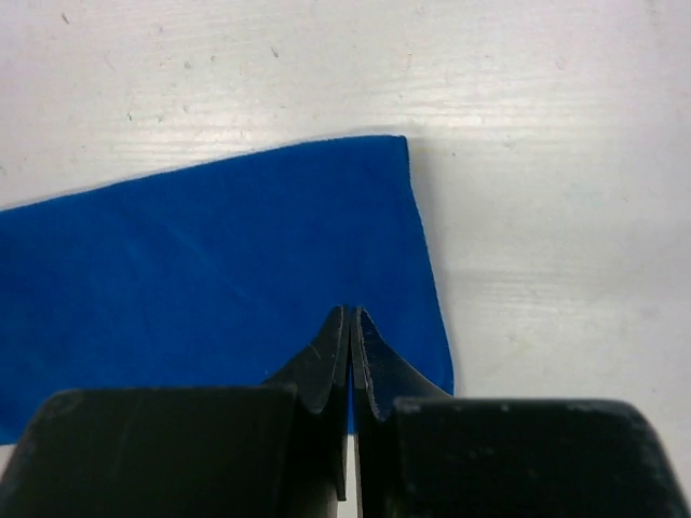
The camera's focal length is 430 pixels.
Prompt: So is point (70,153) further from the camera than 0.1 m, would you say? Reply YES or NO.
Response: YES

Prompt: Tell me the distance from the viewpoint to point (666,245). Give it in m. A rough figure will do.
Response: 0.19 m

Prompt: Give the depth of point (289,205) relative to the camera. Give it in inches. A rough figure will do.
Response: 8 in

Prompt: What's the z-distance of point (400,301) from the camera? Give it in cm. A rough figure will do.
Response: 21 cm

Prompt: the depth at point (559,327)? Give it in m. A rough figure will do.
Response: 0.20 m

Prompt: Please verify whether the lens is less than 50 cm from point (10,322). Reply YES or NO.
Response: YES

